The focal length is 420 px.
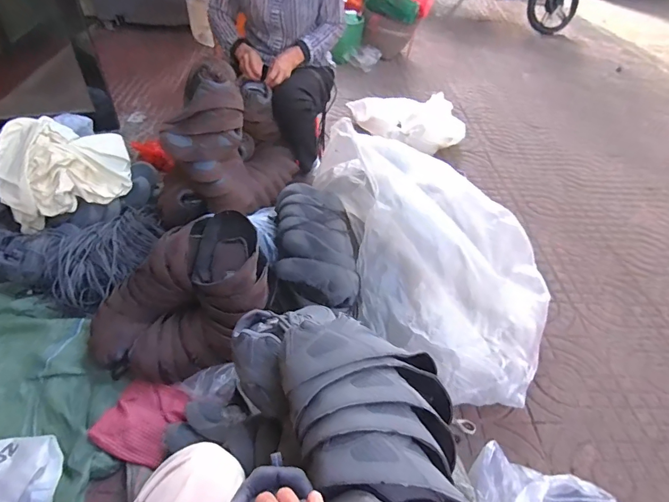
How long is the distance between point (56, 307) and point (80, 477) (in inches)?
18.89

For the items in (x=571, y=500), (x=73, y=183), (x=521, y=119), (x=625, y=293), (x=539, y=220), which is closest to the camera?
(x=571, y=500)

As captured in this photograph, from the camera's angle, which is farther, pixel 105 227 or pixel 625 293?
pixel 625 293

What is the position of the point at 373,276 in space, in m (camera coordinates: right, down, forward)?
(0.088, 0.059, 0.981)

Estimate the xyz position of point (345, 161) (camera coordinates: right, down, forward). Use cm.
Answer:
(2.5, -23.0, 109.8)

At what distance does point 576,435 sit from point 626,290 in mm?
566

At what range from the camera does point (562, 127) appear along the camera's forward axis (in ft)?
6.492

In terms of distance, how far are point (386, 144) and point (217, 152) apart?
1.424 ft

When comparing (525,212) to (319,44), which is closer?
(319,44)

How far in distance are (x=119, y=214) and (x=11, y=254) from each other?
27.7 centimetres

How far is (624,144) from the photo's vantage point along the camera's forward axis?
6.160 feet

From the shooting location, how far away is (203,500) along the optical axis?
0.422 metres

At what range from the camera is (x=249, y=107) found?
3.813 feet

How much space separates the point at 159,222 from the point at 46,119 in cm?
40.5

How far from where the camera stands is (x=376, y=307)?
3.134 feet

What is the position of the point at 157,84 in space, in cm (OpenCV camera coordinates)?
(-90.1, -83.6, 210.9)

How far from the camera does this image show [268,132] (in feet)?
3.928

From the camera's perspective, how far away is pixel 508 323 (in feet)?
3.283

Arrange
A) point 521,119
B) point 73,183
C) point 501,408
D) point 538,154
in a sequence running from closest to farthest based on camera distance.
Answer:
point 501,408, point 73,183, point 538,154, point 521,119

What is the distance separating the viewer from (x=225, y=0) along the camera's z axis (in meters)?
1.274

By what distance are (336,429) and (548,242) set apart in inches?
45.82

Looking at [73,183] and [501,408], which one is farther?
[73,183]

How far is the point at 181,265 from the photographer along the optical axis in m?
0.902
